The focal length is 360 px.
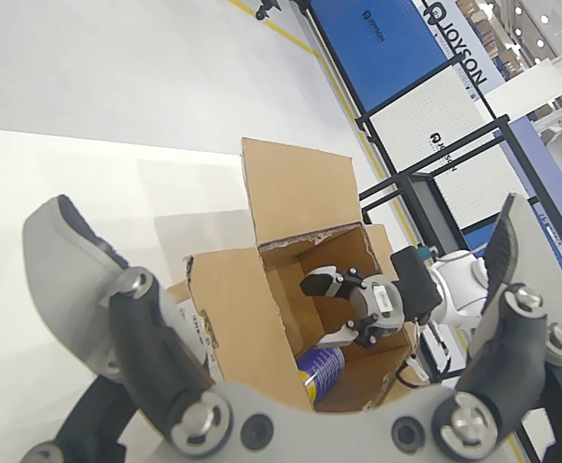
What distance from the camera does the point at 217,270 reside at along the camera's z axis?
0.310 metres

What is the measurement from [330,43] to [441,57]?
1205 millimetres

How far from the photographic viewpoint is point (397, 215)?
3176 millimetres

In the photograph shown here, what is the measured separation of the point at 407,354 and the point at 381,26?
3475 millimetres

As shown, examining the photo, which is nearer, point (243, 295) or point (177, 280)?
point (243, 295)

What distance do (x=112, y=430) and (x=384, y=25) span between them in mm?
3810

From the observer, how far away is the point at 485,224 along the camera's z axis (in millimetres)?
2870

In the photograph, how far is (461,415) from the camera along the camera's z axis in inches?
2.35

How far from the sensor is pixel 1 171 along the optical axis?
0.387m

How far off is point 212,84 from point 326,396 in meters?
1.737

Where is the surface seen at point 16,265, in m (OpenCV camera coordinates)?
(-0.248, 0.031, 0.367)

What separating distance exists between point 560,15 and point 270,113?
500.4 centimetres

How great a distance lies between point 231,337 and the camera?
293 millimetres

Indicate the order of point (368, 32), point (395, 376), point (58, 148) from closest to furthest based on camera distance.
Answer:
point (58, 148) → point (395, 376) → point (368, 32)

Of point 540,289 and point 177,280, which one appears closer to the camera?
point 540,289

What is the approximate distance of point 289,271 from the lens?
0.677 meters

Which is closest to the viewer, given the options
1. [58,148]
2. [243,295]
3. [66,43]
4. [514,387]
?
[514,387]

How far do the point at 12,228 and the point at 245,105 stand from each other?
1830mm

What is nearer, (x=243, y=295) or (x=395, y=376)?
(x=243, y=295)

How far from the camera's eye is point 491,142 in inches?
48.63

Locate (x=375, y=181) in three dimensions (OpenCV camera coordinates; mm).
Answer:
(839, -443, 3082)

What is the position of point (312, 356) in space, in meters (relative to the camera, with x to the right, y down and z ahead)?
(0.048, 0.186, 0.556)

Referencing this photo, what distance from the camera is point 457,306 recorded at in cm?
45.6
